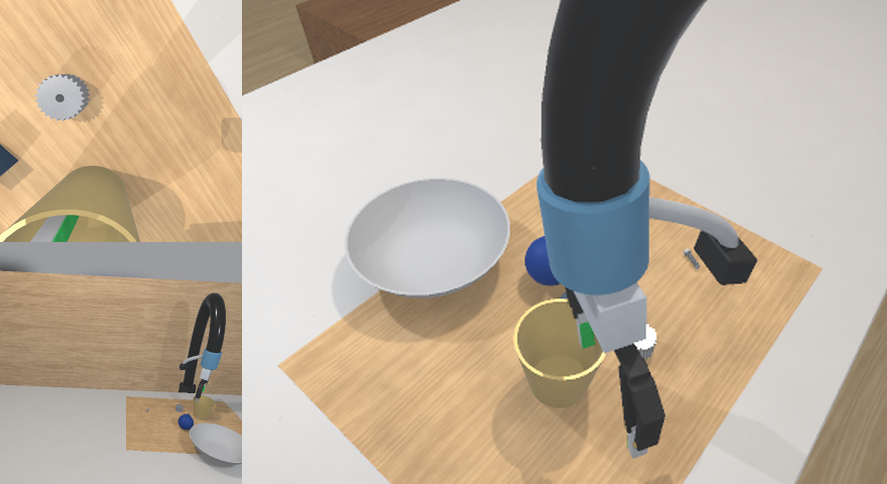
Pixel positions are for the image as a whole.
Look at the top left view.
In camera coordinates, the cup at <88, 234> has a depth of 0.20 m.
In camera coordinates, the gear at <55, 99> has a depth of 0.16 m.
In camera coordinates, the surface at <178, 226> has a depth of 0.20 m.
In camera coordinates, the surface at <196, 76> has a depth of 0.17 m.
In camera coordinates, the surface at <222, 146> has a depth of 0.18 m.
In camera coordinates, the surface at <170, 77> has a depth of 0.17 m.
